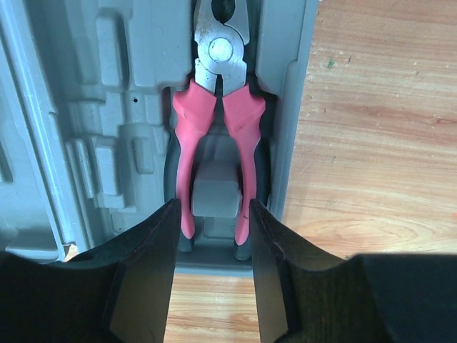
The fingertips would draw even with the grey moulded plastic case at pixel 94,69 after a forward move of 4.1 cm.
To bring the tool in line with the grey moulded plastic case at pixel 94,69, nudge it left.
